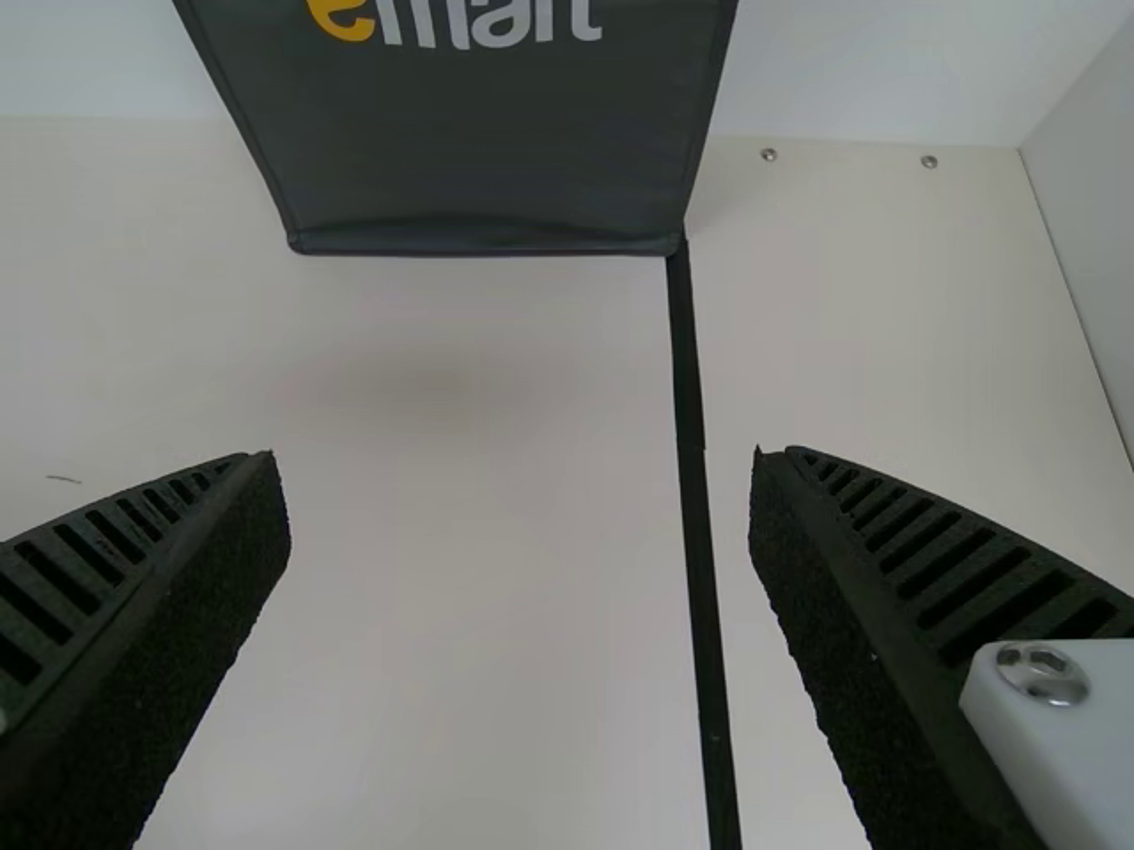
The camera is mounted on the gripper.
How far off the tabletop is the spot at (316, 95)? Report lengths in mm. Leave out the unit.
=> 145
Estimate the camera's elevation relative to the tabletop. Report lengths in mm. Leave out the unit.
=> 430
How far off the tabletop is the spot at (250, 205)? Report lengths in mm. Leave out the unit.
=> 0
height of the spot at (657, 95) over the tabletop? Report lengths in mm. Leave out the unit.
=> 148
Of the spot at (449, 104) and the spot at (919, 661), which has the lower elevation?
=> spot at (449, 104)
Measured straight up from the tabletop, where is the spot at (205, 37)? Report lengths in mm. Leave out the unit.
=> 174
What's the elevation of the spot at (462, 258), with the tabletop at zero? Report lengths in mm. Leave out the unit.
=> 0
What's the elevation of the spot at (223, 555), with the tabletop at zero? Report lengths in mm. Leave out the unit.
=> 336
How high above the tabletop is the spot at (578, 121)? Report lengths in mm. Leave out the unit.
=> 131
